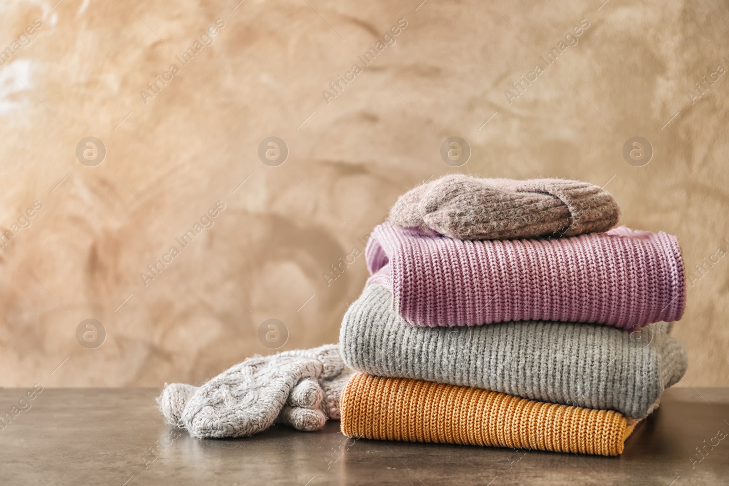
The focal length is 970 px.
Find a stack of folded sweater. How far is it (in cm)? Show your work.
Position in the image: (512, 320)
Endpoints: (340, 338), (684, 303)
Span in the image = √((684 − 340)² + (338 − 303)²) = 346 px
Real span ≈ 33.4 cm
Distance = focal length × real span / span in the image = 970 × 33.4 / 346 = 93.6 cm
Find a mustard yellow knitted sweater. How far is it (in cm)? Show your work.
Position in the image: (475, 416)
Endpoints: (340, 404), (628, 434)
Span in the image = √((628 − 340)² + (434 − 404)²) = 290 px
Real span ≈ 28.5 cm
Distance = focal length × real span / span in the image = 970 × 28.5 / 290 = 95.3 cm
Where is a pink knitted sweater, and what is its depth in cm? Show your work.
Position in the image: (529, 278)
Endpoints: (370, 271), (685, 284)
Span in the image = √((685 − 370)² + (284 − 271)²) = 315 px
Real span ≈ 30.1 cm
Distance = focal length × real span / span in the image = 970 × 30.1 / 315 = 92.7 cm
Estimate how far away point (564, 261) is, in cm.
92.9
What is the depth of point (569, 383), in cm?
92.3
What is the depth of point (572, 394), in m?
0.93
